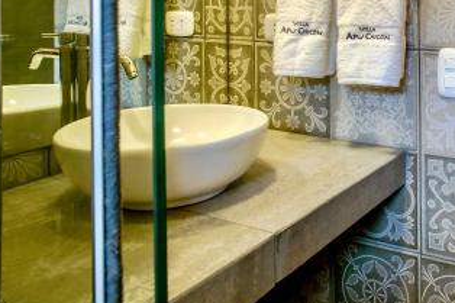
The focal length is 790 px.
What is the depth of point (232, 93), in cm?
202.4
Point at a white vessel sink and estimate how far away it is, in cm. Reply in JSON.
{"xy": [186, 151], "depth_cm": 133.1}
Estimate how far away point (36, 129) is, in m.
1.05
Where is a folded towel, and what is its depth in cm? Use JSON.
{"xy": [371, 10], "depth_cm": 171.9}
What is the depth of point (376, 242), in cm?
186.4
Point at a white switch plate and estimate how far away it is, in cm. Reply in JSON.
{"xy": [454, 73], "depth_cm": 172.2}
